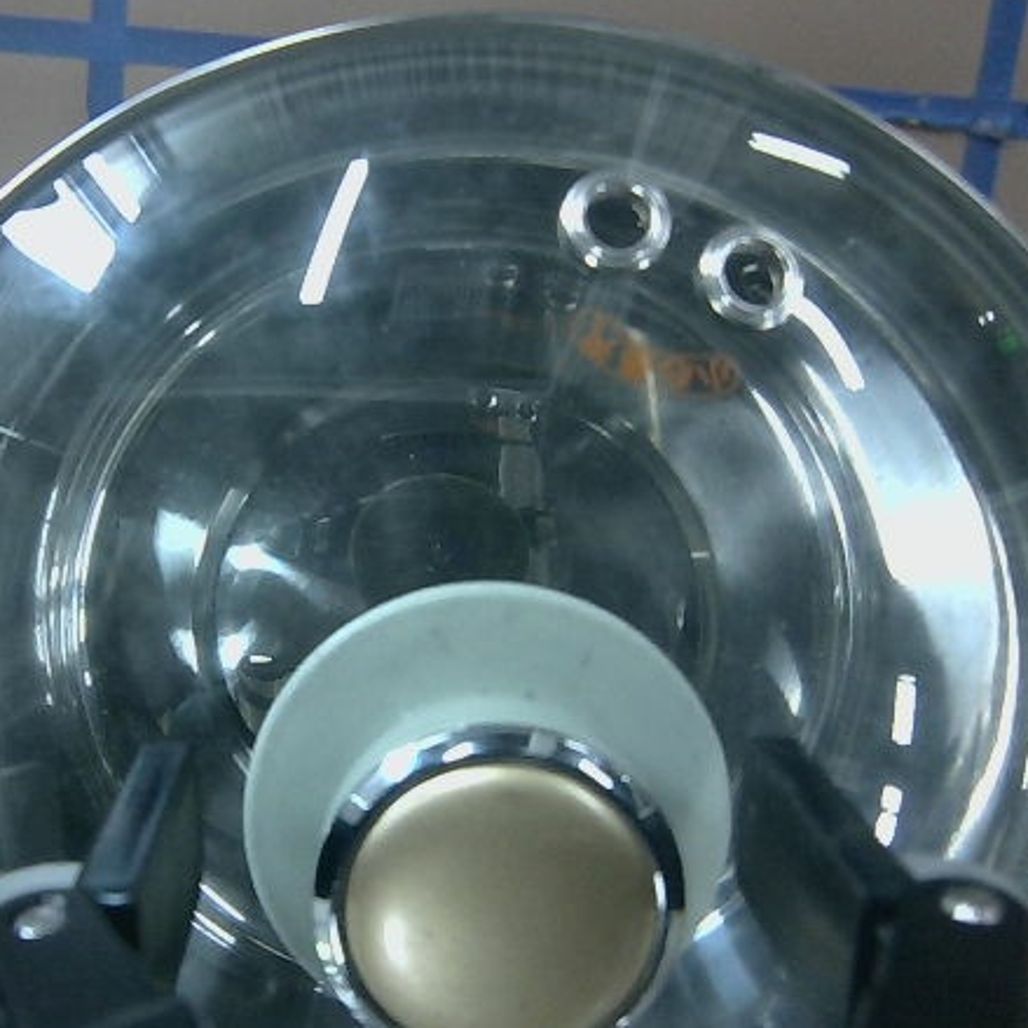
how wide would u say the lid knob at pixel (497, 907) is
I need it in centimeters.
Around 3.8 cm across.
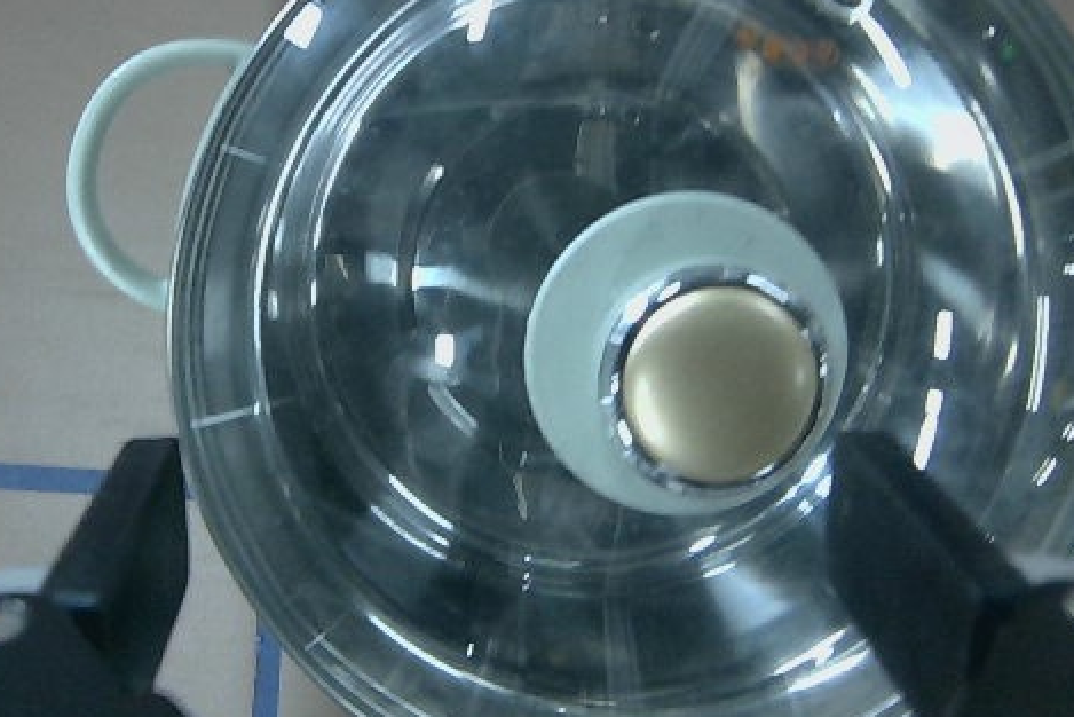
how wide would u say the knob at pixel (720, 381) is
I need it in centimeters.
Around 3.8 cm across.
